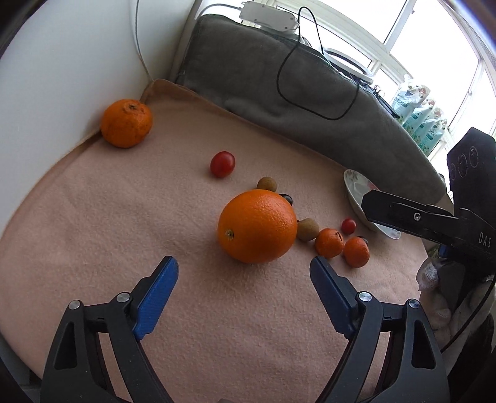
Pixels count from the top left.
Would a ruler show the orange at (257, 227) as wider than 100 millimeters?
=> nope
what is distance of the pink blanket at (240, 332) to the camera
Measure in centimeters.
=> 12 centimeters
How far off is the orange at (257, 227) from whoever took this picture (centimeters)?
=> 13 centimeters
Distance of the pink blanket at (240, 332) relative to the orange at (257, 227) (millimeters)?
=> 83 millimeters
